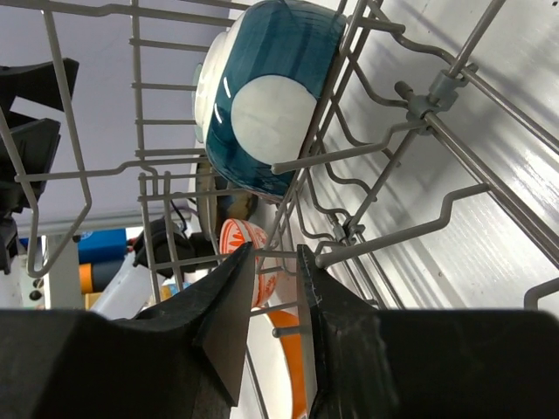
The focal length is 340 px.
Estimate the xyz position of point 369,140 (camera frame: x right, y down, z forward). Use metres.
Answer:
(0.062, -0.050, 0.259)

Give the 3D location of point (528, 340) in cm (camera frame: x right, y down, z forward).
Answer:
(2.3, 1.2, 3.2)

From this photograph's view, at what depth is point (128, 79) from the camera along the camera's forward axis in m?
0.613

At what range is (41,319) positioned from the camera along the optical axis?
0.033m

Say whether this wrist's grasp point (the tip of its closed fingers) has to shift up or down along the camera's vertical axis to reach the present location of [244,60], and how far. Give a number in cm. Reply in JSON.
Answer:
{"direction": "up", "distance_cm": 8.3}

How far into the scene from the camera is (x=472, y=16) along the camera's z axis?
6.94 inches

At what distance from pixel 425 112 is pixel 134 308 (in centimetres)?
50.9

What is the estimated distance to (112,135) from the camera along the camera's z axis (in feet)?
2.243

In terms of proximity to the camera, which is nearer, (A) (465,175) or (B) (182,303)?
(B) (182,303)

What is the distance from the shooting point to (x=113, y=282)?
520 mm

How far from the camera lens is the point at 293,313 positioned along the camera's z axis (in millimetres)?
358

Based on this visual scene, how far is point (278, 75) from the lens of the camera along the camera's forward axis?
0.486 ft

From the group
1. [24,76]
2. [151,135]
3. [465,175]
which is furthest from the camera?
[151,135]

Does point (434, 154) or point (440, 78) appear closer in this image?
point (440, 78)

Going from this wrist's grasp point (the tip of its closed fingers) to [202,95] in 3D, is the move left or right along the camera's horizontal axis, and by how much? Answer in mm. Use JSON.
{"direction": "left", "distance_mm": 38}

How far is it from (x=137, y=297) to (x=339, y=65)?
1.588 feet

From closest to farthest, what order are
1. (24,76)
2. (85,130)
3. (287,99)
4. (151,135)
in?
(287,99) → (24,76) → (85,130) → (151,135)

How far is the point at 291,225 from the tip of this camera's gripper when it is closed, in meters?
0.242

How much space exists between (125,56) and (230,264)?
598 mm

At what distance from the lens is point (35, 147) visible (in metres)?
0.317

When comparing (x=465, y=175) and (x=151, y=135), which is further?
(x=151, y=135)

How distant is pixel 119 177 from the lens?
30.35 inches

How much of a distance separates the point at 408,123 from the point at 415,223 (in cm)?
8.3

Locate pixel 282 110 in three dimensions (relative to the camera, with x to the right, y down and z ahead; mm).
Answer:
(-2, -43, 151)

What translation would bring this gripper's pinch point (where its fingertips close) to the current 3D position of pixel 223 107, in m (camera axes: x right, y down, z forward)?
(-0.024, -0.065, 0.010)

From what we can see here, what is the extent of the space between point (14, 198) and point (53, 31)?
0.332 meters

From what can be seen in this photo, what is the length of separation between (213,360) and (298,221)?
0.978ft
